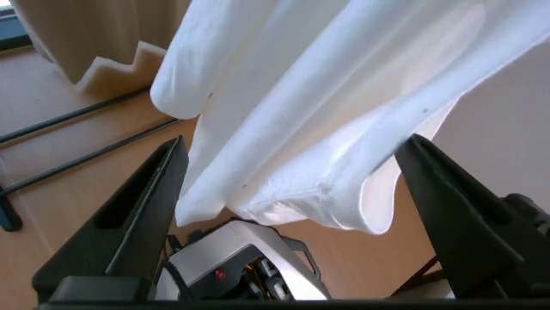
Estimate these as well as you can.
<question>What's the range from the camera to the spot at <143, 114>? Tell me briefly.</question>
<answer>The camera is 112.1 cm from the spot at <143, 114>.</answer>
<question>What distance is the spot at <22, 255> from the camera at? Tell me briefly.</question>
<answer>Roughly 90.3 cm.</answer>
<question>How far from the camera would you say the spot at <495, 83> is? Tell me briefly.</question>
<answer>Around 113.7 cm.</answer>
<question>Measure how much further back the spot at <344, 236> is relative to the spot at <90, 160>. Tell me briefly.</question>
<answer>Looks like 32.2 cm.</answer>
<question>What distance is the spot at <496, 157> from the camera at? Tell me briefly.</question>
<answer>125.2 cm or so.</answer>
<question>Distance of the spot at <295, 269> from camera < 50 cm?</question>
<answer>No</answer>
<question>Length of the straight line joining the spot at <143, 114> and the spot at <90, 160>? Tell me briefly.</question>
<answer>My estimate is 25.5 cm.</answer>
